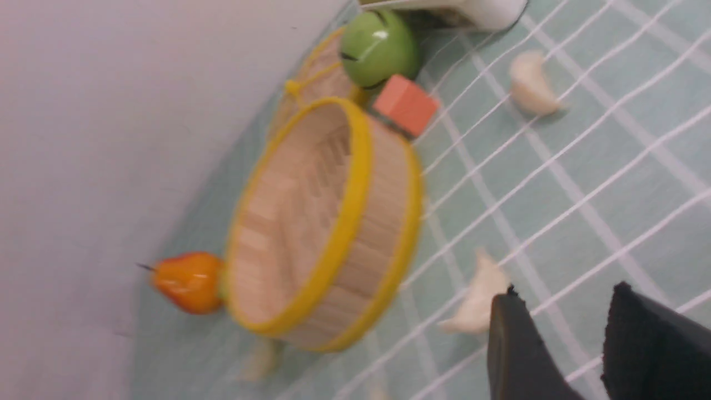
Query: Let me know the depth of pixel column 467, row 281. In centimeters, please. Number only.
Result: 32.8
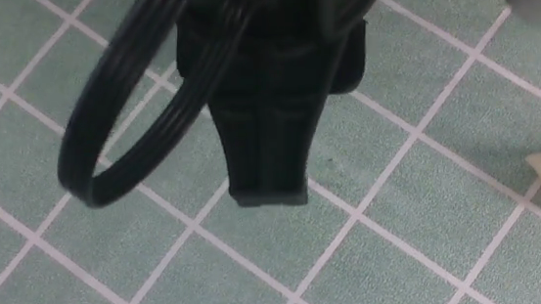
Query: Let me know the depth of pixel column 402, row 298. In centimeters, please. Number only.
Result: 32.5
